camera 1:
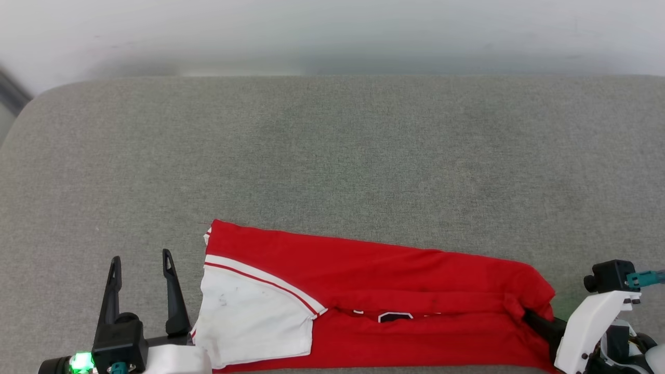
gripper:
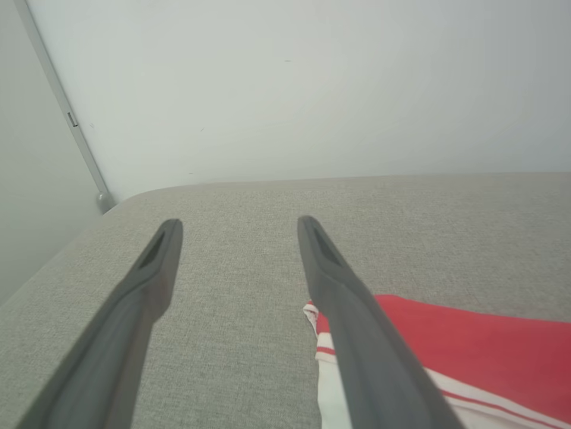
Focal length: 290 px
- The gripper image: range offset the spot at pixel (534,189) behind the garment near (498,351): 16.8 cm
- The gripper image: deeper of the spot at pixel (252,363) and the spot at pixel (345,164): the spot at pixel (345,164)
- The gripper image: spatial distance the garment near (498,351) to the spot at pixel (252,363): 16.6 cm
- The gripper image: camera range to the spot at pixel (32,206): 59.1 cm
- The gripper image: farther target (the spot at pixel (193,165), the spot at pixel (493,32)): the spot at pixel (193,165)
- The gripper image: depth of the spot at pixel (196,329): 23.6 cm
